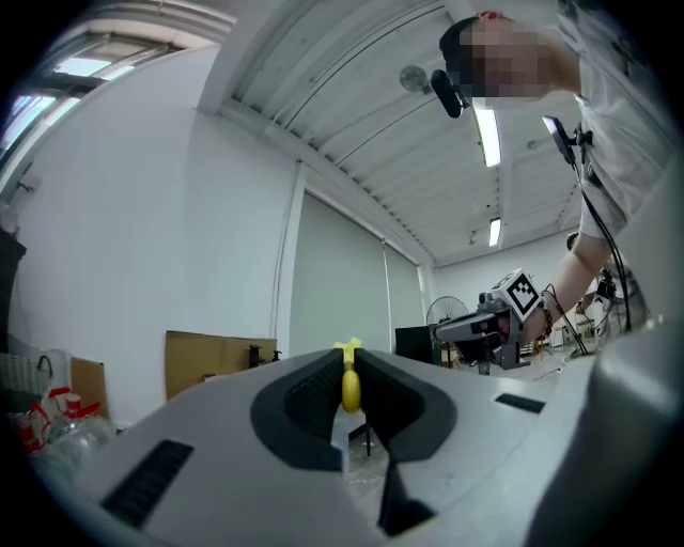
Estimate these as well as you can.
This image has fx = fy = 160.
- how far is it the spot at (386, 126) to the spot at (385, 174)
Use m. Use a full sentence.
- The direct distance between the spot at (386, 126) and the spot at (385, 174) works out to 0.70 m.
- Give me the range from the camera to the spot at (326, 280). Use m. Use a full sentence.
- Relative to the camera, the spot at (326, 280) sits at a depth of 1.72 m.
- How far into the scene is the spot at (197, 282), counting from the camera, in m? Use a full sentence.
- As far as I can tell, the spot at (197, 282) is 0.70 m from the camera.
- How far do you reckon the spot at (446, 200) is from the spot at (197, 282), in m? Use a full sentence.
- The actual distance between the spot at (446, 200) and the spot at (197, 282) is close to 3.30 m.
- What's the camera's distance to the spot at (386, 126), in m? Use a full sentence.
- The spot at (386, 126) is at a depth of 1.35 m.
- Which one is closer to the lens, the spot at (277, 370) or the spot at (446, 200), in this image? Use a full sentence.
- In the depth comparison of the spot at (277, 370) and the spot at (446, 200), the closer one is the spot at (277, 370).
